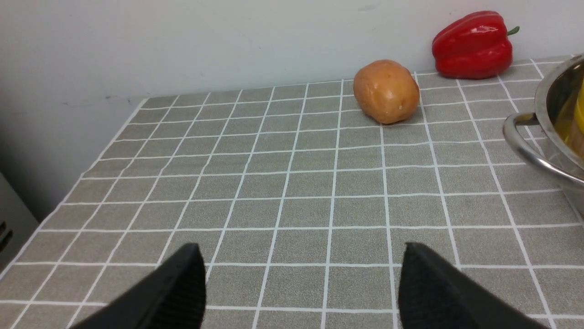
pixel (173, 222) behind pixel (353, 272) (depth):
7.1 centimetres.
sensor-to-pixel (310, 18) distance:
53.0 centimetres.
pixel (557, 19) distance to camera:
50.9 centimetres.
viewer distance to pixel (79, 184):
44.3 centimetres.
